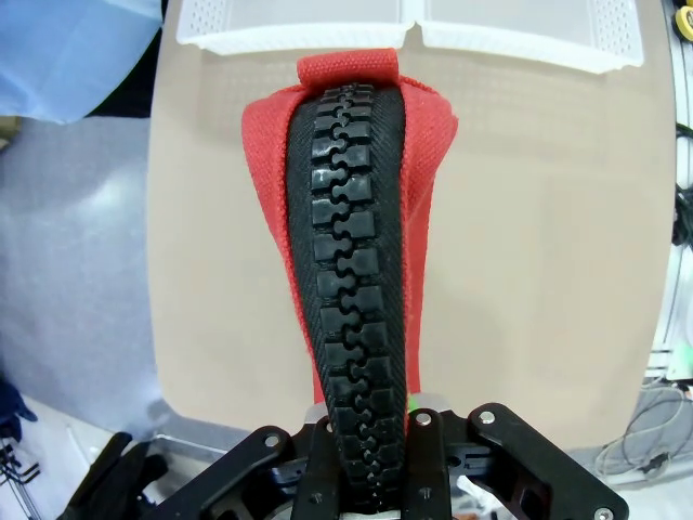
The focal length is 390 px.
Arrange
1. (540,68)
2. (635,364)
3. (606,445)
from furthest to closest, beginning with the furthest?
(606,445) > (635,364) > (540,68)

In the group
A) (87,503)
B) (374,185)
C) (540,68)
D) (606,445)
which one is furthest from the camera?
(606,445)

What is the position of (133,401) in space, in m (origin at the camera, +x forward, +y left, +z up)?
(1.581, 1.008, -0.631)

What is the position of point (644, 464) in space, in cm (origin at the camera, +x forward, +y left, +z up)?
(126.0, -135.5, -90.3)

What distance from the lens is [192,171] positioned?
0.39m

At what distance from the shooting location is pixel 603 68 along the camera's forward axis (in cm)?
29.7

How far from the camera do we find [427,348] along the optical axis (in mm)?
395

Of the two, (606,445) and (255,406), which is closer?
(255,406)

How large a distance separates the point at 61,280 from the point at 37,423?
111.4 cm

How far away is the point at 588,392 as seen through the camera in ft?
1.25

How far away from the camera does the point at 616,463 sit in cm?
127.8

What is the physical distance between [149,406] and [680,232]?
193.6cm

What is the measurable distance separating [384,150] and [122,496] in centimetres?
175.2

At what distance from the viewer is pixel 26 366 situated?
5.541 feet

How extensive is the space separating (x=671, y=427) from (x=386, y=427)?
1.96 metres

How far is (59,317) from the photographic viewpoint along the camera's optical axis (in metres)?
1.57

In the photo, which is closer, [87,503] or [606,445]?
[87,503]

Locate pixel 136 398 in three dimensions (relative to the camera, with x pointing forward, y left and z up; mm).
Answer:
(1573, 982, -609)

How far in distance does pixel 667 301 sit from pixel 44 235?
2239 millimetres

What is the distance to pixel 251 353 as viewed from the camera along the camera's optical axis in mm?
420

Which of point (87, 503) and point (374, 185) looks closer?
point (374, 185)

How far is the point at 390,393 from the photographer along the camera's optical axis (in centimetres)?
8.1

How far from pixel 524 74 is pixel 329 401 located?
0.38 meters
